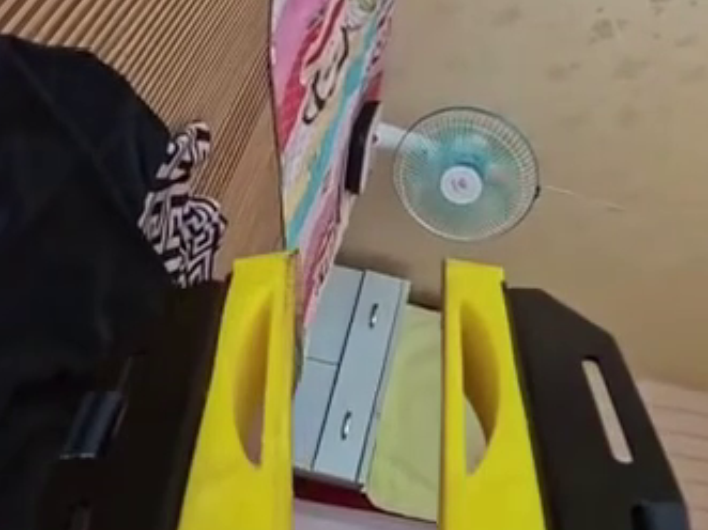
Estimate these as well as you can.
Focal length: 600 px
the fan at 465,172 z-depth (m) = 1.442
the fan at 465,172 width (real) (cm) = 34.9
